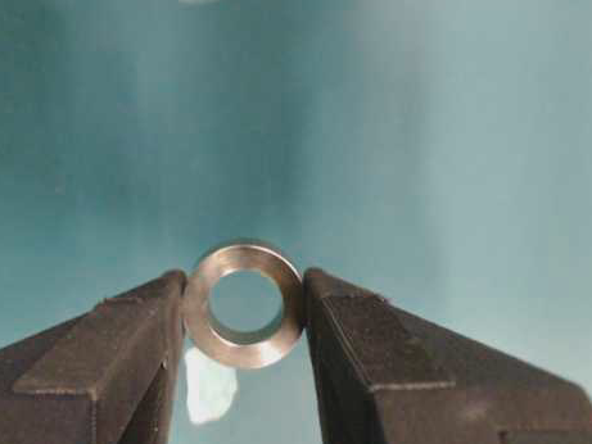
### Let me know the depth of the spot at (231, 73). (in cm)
Roughly 17.6 centimetres.

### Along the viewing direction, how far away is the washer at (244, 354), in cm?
Roughly 15.8 centimetres.

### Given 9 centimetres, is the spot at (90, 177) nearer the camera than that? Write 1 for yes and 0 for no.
0

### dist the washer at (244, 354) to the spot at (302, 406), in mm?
Roughly 30 millimetres.

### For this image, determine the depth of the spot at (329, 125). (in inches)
Roughly 7.0 inches.

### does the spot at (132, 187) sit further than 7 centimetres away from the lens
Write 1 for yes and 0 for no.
1

